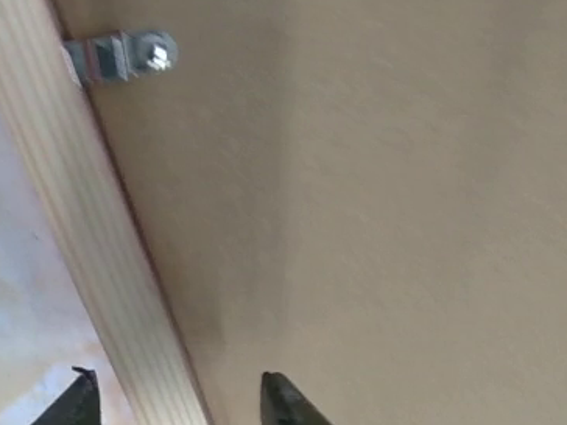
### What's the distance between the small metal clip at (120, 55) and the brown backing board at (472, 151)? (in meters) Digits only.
0.086

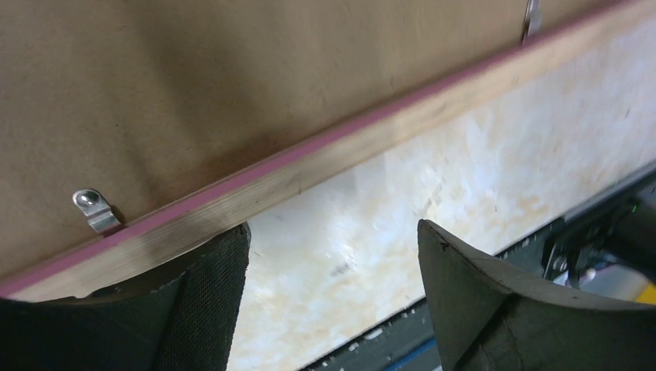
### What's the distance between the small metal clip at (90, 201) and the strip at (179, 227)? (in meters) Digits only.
0.030

